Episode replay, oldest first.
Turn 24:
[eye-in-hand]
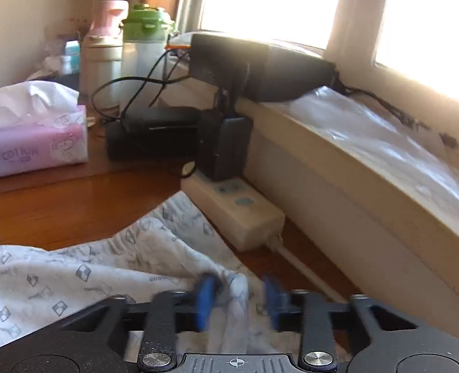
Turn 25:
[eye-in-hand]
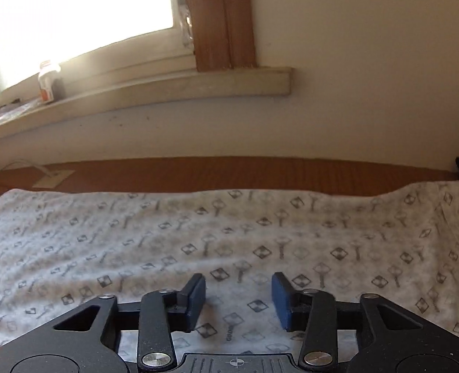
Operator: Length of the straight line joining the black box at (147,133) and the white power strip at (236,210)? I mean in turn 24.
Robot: The black box at (147,133) and the white power strip at (236,210) sit about 0.173 m from each other.
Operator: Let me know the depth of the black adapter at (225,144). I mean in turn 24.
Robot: The black adapter at (225,144) has a depth from the camera of 0.271 m.
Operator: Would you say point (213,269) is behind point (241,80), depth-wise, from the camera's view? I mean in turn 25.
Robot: no
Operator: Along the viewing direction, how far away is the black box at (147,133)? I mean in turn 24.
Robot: Looking through the camera, the black box at (147,133) is about 0.339 m away.
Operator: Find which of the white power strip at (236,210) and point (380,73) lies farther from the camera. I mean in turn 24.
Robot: Depth comparison of the white power strip at (236,210) and point (380,73): the farther is point (380,73).
